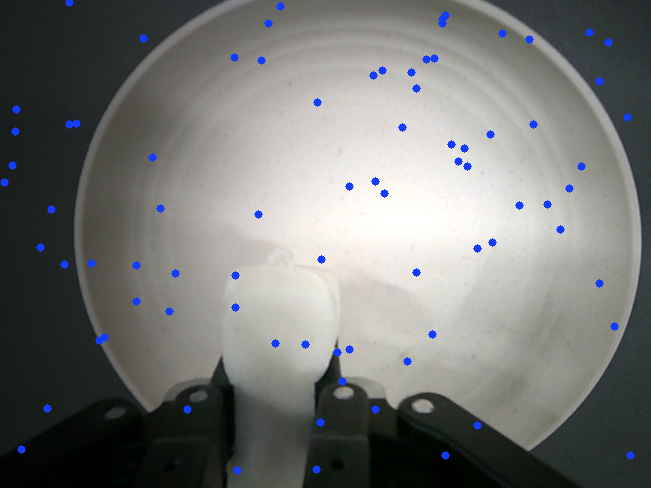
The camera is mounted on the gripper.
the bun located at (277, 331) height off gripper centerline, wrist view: Up by 0.030 m
